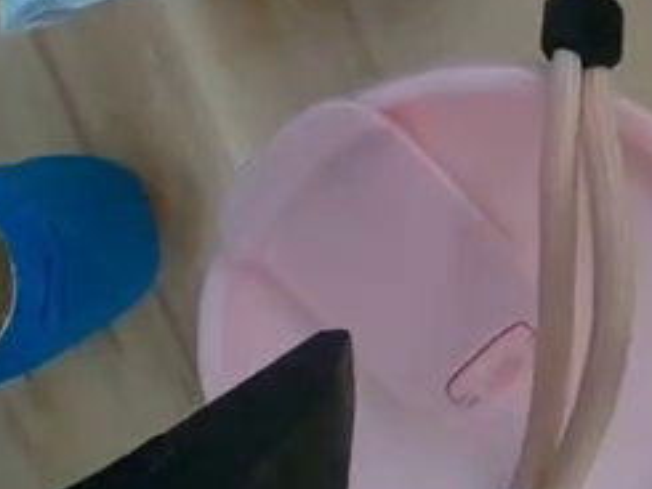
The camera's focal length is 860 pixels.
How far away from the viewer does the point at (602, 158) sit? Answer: The depth is 11.5cm.
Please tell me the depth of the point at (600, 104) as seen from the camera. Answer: Estimated at 11.6cm.
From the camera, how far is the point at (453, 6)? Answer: I'd estimate 20.7cm.
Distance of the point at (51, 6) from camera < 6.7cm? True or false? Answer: false
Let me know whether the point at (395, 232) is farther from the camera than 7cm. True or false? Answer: true
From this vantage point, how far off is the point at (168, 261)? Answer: Looks like 23.3cm.
